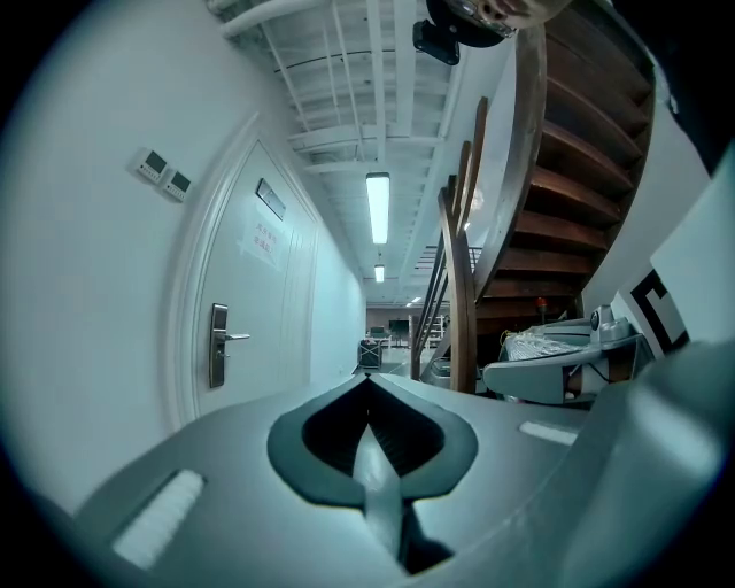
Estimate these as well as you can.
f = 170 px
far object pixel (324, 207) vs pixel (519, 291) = pixel (324, 207)
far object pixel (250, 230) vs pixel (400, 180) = pixel (400, 180)
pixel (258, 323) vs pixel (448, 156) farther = pixel (448, 156)
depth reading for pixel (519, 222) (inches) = 30.4
